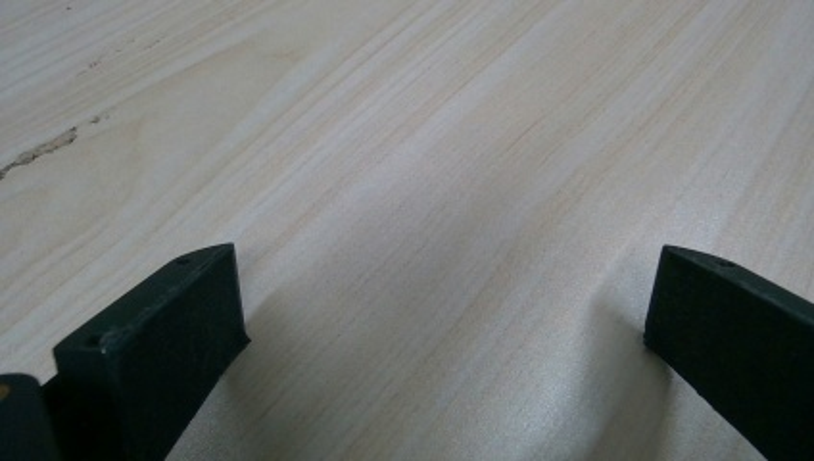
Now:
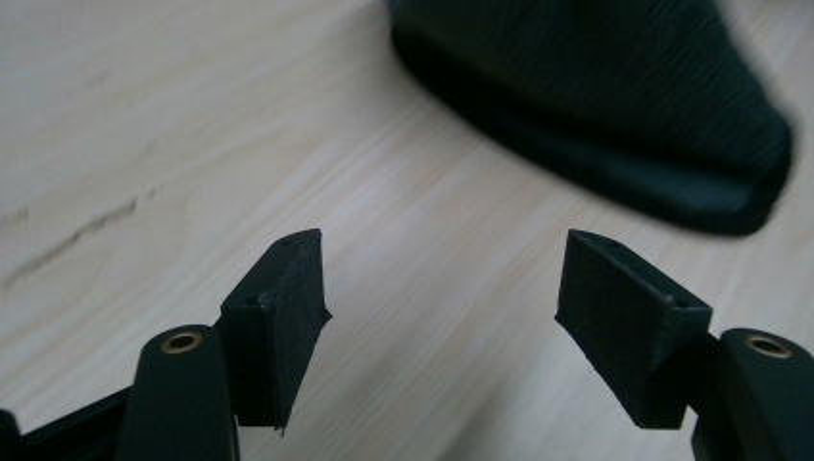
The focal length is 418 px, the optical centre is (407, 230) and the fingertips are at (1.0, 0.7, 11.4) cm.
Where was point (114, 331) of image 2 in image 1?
[47, 293]
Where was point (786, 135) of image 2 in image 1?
out of view
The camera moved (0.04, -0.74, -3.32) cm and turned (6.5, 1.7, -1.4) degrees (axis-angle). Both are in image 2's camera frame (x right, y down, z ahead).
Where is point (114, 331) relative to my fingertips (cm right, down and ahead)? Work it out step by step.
Match in image 1: (47, 293)
Lens distortion: small
Without the rotation = (47, 293) rotated by (-6.5, -1.7, 1.4) degrees = (14, 335)
Parallax in x = 14 − 114 = -100 px
Pixels from centre = 14 − 407 = -393 px
Depth = (focal length × move right − pixels from centre × move ahead) ÷ parallax = (418 × 0.04 − (-393) × (-3.32)) ÷ (-100) = (16.72 − 1304.76) ÷ (-100) = -1288.04 ÷ (-100) = 12.9 cm
Right of the camera = (x − centre x) × depth ÷ focal length = (114 − 407) × 12.9 ÷ 418 = -9.0 cm
Down from the camera = (y − centre y) × depth ÷ focal length = (331 − 230) × 12.9 ÷ 418 = 3.1 cm
From the fingertips = (right, down, depth) − fingertips = (-9.0, 3.1, 12.9) − (1.0, 0.7, 11.4) = (-10.0, 2.4, 1.5) cm
Between the fingers? no
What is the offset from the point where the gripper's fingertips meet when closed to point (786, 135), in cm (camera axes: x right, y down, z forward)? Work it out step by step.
Match in image 1: out of view, so can't triangulate
Estimated depth ≈ 18.6 cm
Right of the camera ≈ 17.0 cm
Down from the camera ≈ -4.3 cm
From the fingertips = (right, down, depth) − fingertips = (17.0, -4.3, 18.6) − (1.0, 0.7, 11.4) = (16.0, -5.0, 7.2) cm
Between the fingers? no
